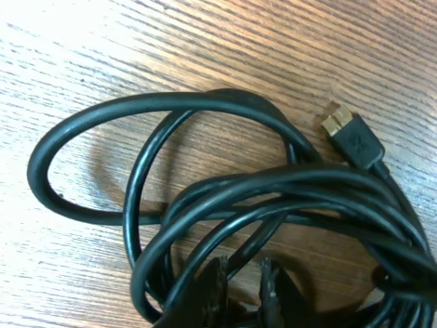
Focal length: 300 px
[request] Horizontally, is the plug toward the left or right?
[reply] right
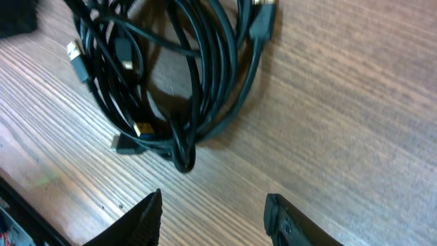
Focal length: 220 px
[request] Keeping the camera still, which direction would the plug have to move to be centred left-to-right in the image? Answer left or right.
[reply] right
